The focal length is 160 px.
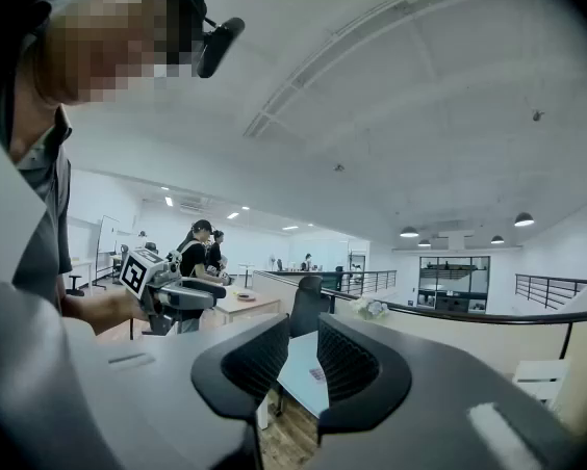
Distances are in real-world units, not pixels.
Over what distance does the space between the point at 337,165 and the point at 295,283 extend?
1.95m

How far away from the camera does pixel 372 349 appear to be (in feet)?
0.19

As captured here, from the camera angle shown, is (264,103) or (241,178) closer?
(264,103)

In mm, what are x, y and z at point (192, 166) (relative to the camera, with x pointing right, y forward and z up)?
(-1594, 2130, 1056)

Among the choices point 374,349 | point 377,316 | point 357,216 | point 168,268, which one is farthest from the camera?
point 357,216

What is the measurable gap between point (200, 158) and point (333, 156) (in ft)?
8.40

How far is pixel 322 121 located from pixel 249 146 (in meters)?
1.35

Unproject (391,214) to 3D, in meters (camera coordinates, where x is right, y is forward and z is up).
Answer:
(3.541, 5.010, 0.746)

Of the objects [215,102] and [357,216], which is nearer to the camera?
[215,102]

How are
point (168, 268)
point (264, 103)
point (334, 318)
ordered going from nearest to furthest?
point (334, 318) → point (168, 268) → point (264, 103)

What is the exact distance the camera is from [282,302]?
1.91 m

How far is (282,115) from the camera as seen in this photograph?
2262 millimetres

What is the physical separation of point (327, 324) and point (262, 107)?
269.5 centimetres

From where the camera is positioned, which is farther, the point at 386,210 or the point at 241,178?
the point at 386,210

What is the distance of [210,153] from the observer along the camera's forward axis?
227.9 centimetres

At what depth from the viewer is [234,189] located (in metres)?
2.53

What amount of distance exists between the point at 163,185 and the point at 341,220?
3791 mm

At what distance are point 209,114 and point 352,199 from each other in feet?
12.31

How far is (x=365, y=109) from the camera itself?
6.199ft

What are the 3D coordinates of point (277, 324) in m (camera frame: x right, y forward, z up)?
(-0.011, 0.088, -0.055)

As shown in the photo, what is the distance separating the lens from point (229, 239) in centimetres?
549.6

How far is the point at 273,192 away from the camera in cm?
292.8

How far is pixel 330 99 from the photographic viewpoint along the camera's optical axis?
6.071ft
